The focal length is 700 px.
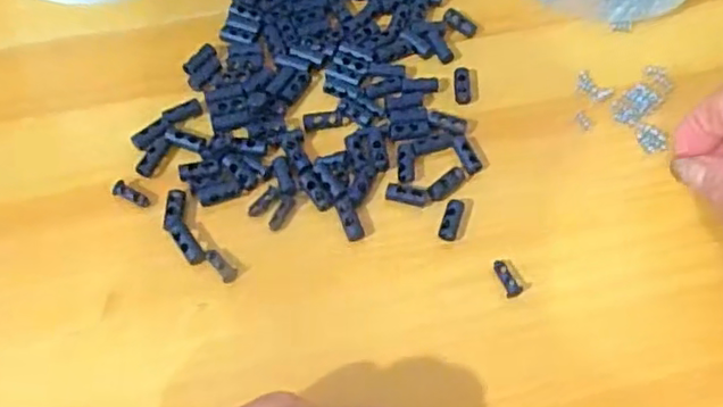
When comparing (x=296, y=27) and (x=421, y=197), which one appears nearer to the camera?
(x=421, y=197)

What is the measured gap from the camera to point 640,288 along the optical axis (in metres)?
0.297

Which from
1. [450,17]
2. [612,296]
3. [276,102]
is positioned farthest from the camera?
[450,17]

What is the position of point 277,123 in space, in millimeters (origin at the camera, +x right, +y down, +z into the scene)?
(-39, -37, 326)

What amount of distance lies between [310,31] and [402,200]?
4.16 inches

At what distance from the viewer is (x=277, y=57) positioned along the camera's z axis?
344 mm

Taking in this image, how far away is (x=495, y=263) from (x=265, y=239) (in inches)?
3.90

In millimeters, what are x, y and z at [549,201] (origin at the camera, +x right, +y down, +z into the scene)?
(86, -1, 318)

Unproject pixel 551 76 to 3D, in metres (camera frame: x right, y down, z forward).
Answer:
(0.096, -0.064, 0.351)

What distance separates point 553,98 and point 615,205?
2.48 inches

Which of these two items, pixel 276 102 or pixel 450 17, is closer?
pixel 276 102

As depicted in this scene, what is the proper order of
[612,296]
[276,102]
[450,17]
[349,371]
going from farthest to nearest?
[450,17]
[276,102]
[612,296]
[349,371]

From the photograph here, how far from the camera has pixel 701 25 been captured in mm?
368

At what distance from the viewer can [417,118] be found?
329mm

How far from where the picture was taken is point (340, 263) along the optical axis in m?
0.296

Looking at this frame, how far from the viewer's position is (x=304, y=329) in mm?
279

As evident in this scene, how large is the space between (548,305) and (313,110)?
0.139m

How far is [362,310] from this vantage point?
0.933 ft

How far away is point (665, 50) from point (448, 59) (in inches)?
4.44

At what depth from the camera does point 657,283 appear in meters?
0.298

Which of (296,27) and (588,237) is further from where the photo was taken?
(296,27)

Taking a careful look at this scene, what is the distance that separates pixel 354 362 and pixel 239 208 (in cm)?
8.5

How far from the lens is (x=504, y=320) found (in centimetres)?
28.6
